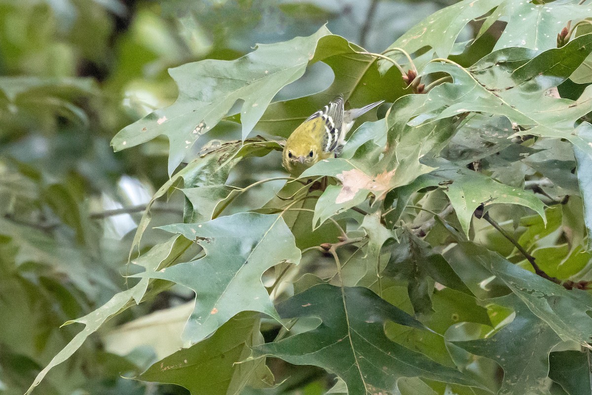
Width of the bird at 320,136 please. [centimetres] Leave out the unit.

4

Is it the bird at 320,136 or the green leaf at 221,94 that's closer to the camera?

green leaf

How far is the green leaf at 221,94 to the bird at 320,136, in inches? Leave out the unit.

8

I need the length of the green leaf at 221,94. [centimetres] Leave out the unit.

16

